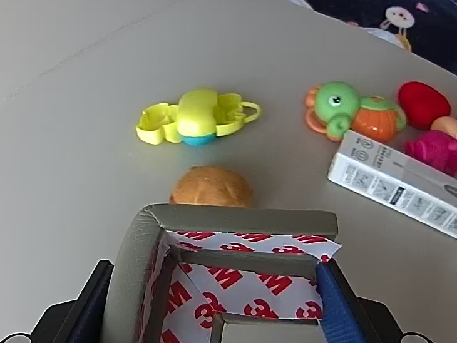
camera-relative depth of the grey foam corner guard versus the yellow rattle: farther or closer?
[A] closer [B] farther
A

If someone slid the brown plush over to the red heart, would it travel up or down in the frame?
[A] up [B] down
A

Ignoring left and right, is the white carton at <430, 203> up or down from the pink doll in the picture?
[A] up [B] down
B

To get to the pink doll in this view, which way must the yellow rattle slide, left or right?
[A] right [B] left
A

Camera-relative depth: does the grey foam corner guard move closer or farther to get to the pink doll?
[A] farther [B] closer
A

